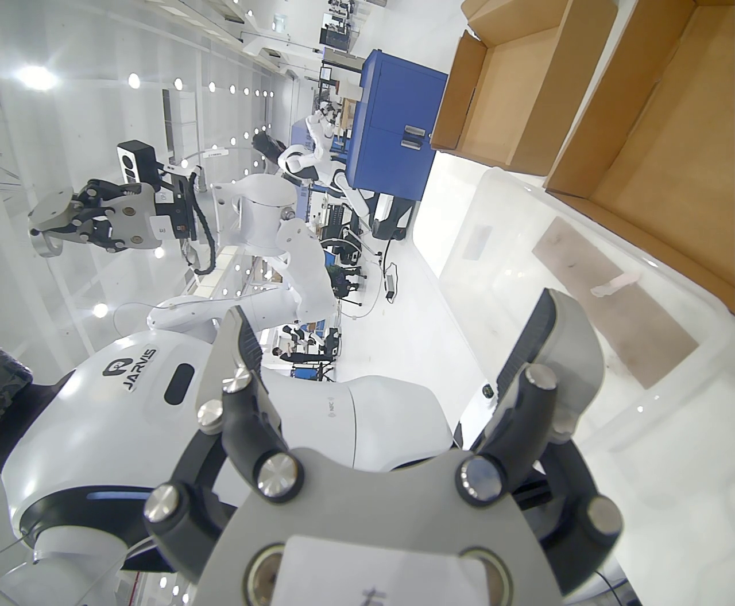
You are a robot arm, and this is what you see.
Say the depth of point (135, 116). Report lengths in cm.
The depth is 391.0 cm.
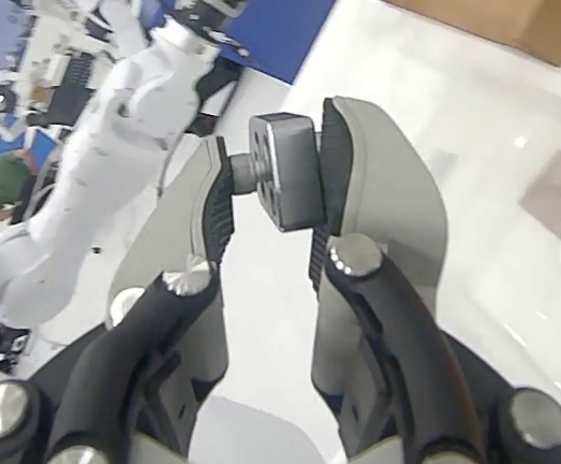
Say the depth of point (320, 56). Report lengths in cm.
The depth is 75.2 cm.
